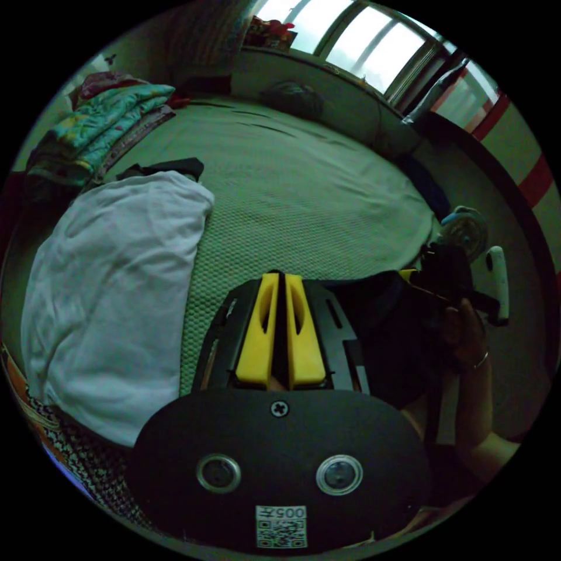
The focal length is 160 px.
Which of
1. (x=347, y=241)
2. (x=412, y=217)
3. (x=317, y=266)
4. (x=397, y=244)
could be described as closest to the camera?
(x=317, y=266)

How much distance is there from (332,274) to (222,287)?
224 millimetres

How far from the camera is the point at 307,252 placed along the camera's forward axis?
0.343 meters

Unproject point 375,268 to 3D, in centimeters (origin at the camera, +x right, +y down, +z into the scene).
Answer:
(25.5, -4.5, 41.0)

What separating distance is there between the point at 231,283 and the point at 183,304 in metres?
0.083

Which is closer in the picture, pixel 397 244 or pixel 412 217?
pixel 397 244

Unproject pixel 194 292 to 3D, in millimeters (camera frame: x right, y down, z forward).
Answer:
(-141, 12, 237)

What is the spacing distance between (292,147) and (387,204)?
489 mm

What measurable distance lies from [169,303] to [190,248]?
3.57 inches

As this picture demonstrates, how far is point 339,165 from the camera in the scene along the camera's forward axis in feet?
2.041

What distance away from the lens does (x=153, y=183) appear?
0.209m

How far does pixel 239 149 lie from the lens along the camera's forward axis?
426 millimetres

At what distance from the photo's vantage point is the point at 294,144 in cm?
56.6

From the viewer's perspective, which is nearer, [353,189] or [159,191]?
[159,191]

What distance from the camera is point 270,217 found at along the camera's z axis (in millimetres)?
339

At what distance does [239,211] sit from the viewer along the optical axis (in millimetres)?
315

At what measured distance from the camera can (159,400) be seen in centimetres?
16.3

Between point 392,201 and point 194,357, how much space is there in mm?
969

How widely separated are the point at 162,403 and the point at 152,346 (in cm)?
8.9

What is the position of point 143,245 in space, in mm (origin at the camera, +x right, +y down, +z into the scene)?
(-206, -57, 184)

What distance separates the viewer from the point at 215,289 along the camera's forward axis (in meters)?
0.249

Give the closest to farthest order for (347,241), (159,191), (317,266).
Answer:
(159,191) → (317,266) → (347,241)

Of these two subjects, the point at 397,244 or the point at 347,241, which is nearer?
the point at 347,241
